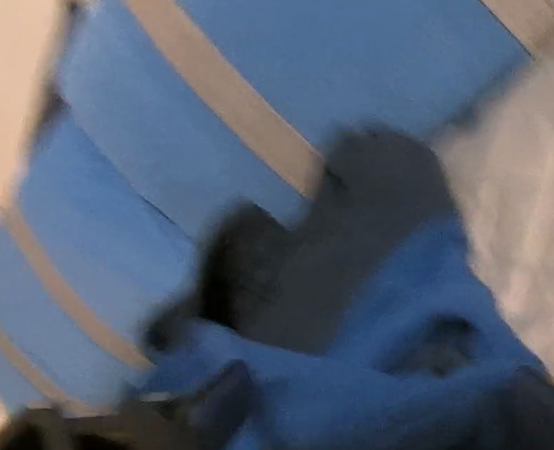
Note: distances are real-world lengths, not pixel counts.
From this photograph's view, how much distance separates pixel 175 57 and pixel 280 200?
0.560 feet

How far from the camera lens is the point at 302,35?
404 mm

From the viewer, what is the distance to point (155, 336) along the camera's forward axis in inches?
19.81

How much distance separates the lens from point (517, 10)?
327 millimetres

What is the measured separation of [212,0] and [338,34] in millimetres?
120

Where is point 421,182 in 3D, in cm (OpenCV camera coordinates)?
(9.7, -2.9, 34.3)

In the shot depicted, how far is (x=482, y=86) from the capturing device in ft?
1.213

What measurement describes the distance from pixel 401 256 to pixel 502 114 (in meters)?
0.154

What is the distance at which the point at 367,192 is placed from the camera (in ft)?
1.217

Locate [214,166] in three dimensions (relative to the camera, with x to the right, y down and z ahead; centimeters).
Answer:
(-6.3, -5.8, 51.3)

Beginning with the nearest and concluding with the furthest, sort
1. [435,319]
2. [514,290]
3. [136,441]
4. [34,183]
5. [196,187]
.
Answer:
[136,441] < [435,319] < [514,290] < [196,187] < [34,183]

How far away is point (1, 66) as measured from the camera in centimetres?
96.2

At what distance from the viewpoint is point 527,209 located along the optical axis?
0.965 ft

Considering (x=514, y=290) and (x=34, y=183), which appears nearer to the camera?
(x=514, y=290)

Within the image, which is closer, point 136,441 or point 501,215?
point 136,441

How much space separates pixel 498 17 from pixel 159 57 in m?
0.312

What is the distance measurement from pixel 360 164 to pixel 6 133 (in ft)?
3.242

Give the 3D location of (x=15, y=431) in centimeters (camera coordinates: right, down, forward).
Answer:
(-4.9, 3.5, 8.0)

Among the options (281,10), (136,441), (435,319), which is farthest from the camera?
(281,10)

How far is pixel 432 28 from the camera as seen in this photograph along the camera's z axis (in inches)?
14.15

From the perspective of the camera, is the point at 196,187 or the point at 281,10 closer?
the point at 281,10

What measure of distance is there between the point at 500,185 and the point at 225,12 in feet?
0.887

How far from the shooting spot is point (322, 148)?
1.473 ft
